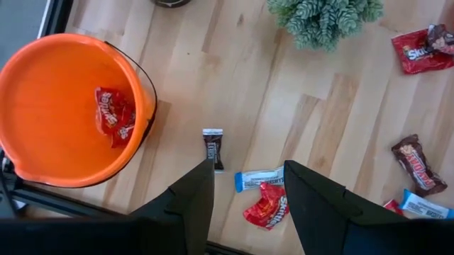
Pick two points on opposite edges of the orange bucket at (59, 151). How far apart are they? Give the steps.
Real span ~ 16.3 cm
Edges: (78, 35), (78, 186)
Apparent span = 186 - 35 = 151 px
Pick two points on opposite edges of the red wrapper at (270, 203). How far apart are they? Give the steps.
Real span ~ 7.0 cm
Edges: (257, 225), (281, 187)
Apparent span = sqrt((281 - 257)**2 + (225 - 187)**2) = 45 px
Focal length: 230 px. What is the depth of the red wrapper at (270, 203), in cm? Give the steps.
Depth = focal length * real span / apparent span = 230 * 7.0 / 45 = 35.8 cm
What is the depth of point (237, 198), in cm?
38.0
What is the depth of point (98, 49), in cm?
24.4
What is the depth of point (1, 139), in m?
0.25
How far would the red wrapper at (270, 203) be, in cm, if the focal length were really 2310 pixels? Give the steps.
Depth = focal length * real span / apparent span = 2310 * 7.0 / 45 = 359.3 cm
